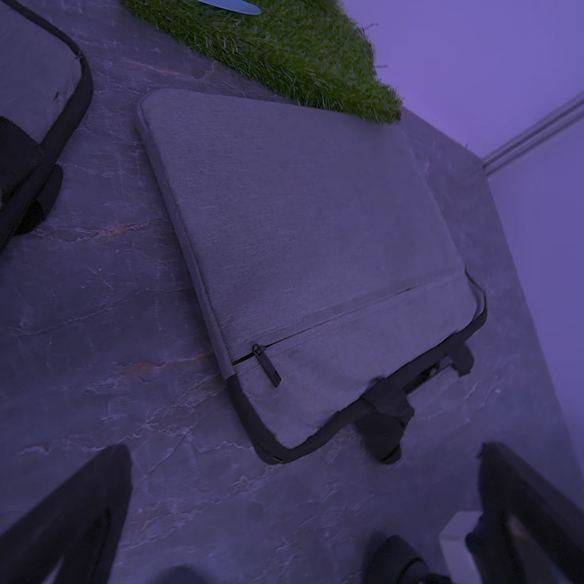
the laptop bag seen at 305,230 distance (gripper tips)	243 mm
